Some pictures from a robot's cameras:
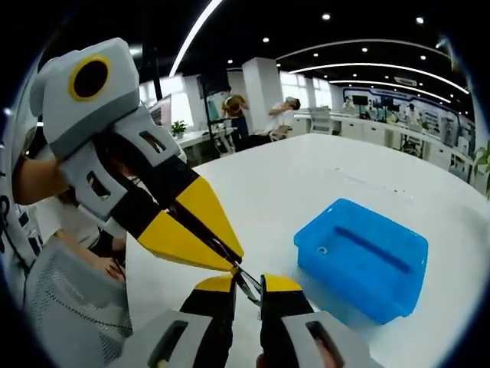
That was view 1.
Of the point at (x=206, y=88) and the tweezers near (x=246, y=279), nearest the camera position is the tweezers near (x=246, y=279).
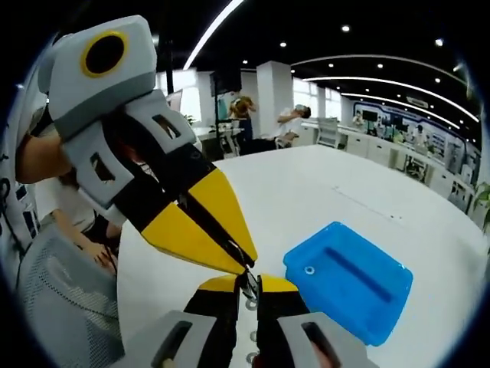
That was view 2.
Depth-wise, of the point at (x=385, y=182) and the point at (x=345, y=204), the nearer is the point at (x=345, y=204).
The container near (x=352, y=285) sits 0.178 meters from the camera.
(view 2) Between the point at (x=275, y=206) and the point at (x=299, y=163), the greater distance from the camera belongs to the point at (x=299, y=163).
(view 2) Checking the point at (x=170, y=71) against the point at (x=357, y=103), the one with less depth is the point at (x=170, y=71).
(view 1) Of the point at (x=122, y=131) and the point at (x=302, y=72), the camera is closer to the point at (x=122, y=131).
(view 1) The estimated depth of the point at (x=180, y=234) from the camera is 0.070 meters.
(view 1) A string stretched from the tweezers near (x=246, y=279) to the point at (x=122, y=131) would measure 0.126 meters.
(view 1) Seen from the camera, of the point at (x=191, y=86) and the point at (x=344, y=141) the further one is the point at (x=191, y=86).
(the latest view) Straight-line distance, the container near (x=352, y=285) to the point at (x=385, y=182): 0.532 meters.
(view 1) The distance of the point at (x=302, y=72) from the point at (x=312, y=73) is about 0.374 meters.
